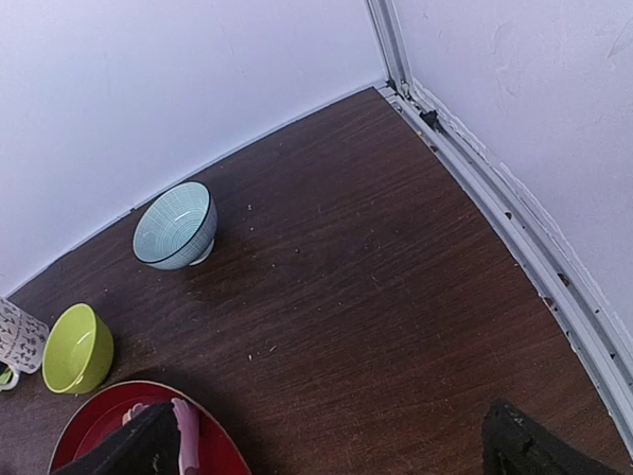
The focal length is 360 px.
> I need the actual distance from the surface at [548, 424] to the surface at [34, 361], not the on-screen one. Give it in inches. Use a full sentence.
As the crow flies, the surface at [548, 424] to the surface at [34, 361] is 24.3 inches.
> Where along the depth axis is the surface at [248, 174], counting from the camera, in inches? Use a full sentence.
The z-distance from the camera to the surface at [248, 174] is 18.7 inches.
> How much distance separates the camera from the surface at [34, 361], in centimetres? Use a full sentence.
The surface at [34, 361] sits 39.7 centimetres from the camera.
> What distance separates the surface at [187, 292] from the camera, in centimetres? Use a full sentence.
Along the camera's viewing axis, the surface at [187, 292] is 39.0 centimetres out.
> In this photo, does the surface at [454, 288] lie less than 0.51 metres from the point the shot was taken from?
Yep
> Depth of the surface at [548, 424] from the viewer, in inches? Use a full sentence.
The surface at [548, 424] sits 7.6 inches from the camera.
